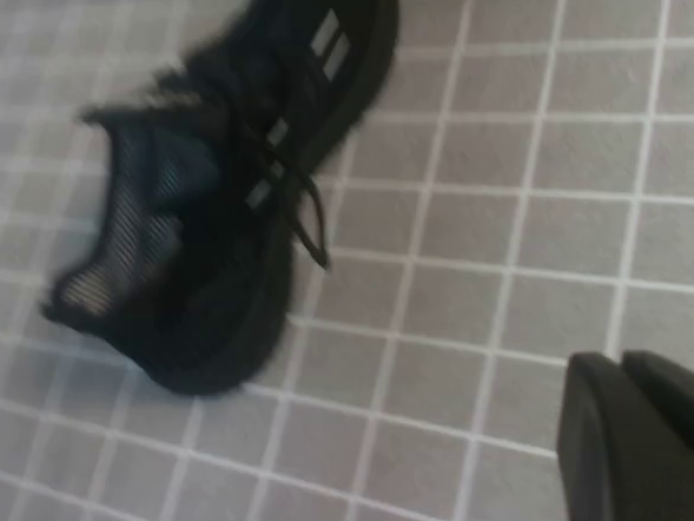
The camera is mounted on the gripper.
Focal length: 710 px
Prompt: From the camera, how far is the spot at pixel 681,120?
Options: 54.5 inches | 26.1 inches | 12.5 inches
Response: 12.5 inches

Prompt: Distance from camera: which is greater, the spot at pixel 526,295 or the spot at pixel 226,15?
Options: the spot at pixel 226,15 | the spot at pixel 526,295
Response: the spot at pixel 226,15

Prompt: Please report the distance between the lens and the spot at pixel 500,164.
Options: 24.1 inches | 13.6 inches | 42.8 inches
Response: 13.6 inches

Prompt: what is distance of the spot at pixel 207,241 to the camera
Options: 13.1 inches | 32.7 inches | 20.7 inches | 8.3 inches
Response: 13.1 inches

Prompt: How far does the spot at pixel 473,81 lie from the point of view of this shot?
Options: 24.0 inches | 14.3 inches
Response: 14.3 inches

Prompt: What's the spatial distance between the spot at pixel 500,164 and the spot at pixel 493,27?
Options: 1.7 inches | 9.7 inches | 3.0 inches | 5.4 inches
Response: 3.0 inches

